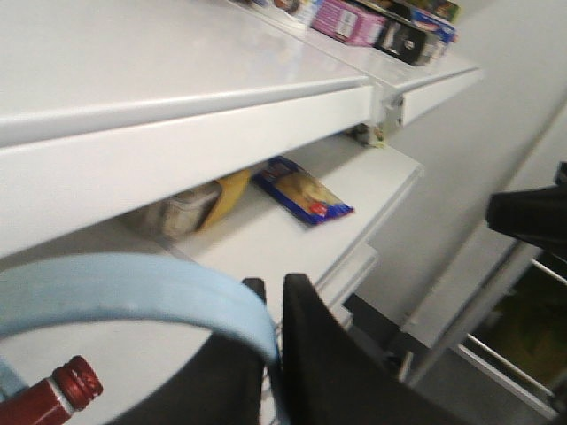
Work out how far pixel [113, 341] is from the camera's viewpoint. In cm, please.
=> 42.6 cm
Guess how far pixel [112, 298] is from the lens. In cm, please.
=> 7.9 cm
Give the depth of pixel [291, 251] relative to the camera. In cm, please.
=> 66.8 cm
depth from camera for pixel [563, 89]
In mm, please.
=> 1185 mm
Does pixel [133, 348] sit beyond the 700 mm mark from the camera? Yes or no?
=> No
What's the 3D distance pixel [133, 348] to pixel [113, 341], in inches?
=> 0.8 in
